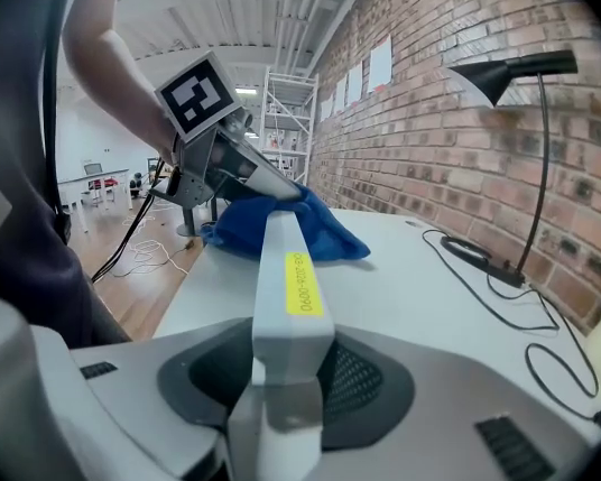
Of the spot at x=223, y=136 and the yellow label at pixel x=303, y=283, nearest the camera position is the yellow label at pixel x=303, y=283.
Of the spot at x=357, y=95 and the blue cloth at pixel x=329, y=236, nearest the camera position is the blue cloth at pixel x=329, y=236.
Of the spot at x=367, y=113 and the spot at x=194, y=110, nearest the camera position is the spot at x=194, y=110.
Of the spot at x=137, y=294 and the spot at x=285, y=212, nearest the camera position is the spot at x=285, y=212.
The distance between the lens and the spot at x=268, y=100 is 178.3 centimetres.
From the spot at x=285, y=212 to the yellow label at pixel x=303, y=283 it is 11.7 centimetres.
